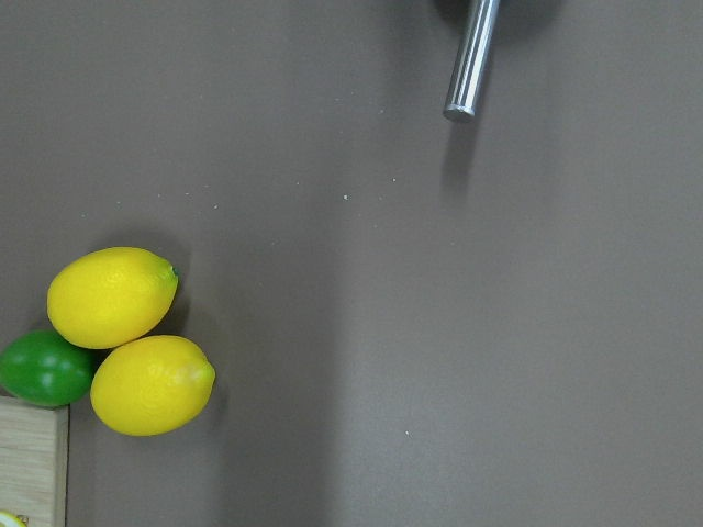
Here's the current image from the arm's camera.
Point column 547, row 443 is at a depth of 35.6 centimeters.
Point column 205, row 328 appears at a camera distance of 38.3 centimeters.
In this image, the depth of point column 202, row 87 is roughly 37.9 centimeters.
Point column 506, row 41 has a depth from the camera of 35.2 centimeters.
